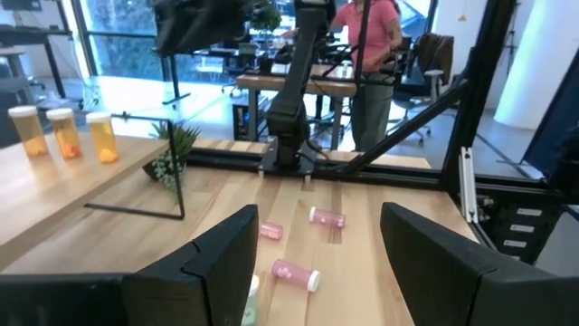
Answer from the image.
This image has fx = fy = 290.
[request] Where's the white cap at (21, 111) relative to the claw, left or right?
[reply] Left
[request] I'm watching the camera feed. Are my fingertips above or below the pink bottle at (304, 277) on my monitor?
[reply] Above
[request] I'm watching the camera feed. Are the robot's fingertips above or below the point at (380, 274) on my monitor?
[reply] Above
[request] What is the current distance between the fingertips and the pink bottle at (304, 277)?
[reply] Approx. 30.8 cm
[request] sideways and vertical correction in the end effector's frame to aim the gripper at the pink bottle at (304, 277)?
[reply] Right: 0.5 cm / down: 21.7 cm
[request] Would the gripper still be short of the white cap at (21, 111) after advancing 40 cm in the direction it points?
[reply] No
